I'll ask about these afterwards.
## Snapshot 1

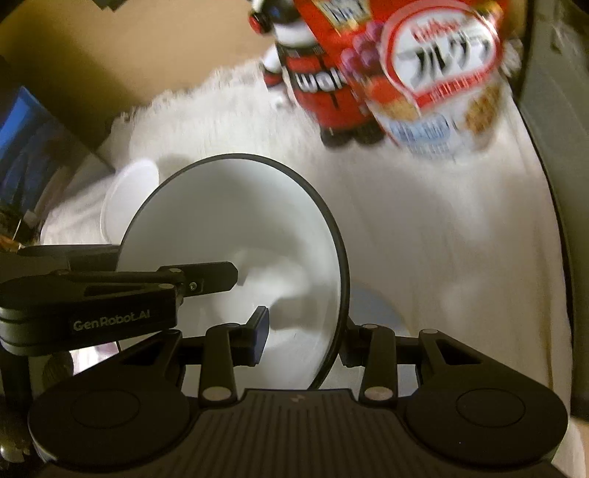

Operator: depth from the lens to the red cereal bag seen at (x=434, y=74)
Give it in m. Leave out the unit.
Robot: 0.195
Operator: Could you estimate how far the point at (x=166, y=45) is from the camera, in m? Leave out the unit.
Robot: 0.300
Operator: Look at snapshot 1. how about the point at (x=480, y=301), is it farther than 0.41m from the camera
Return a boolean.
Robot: false
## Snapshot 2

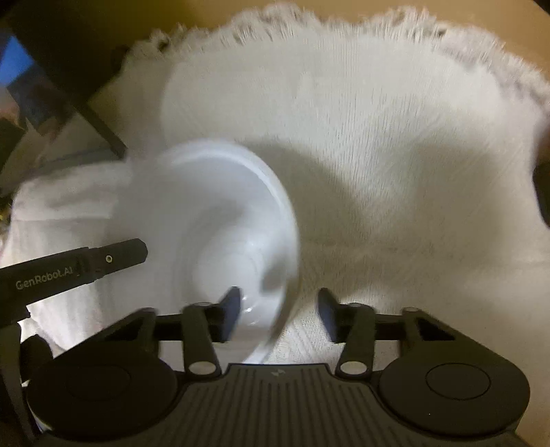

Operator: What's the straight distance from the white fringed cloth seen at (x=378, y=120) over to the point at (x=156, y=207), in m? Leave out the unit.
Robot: 0.155
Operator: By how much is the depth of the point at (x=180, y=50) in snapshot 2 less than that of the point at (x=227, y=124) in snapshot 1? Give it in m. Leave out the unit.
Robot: 0.200
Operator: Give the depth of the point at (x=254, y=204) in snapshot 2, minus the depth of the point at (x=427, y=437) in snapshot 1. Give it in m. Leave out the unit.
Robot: 0.107
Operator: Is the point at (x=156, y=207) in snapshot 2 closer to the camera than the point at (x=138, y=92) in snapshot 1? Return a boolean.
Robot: true
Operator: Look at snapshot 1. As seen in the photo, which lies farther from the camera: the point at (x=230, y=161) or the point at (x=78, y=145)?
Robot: point at (x=78, y=145)
